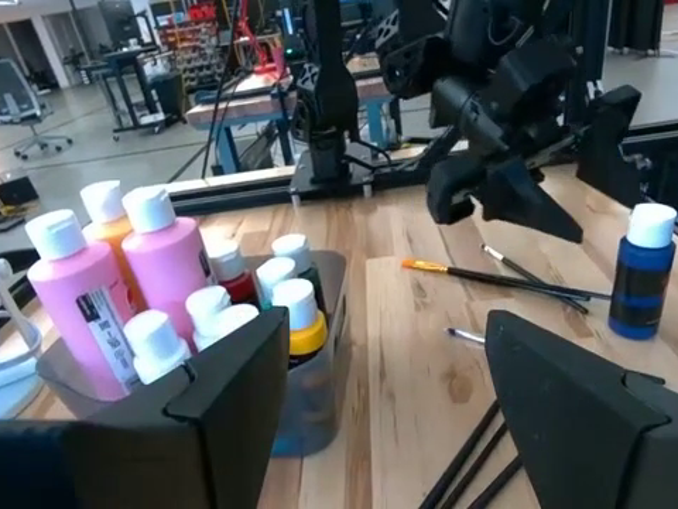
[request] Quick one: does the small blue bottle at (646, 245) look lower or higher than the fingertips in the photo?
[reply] higher
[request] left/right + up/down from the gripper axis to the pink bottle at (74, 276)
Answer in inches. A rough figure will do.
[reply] left: 7 inches and down: 2 inches
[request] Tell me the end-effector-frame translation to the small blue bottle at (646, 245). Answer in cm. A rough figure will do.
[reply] right: 19 centimetres, down: 4 centimetres and forward: 19 centimetres
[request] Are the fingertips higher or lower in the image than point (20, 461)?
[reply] higher
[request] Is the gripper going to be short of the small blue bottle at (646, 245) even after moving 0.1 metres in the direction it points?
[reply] yes
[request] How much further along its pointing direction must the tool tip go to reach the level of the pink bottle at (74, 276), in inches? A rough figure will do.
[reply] approx. 6 inches
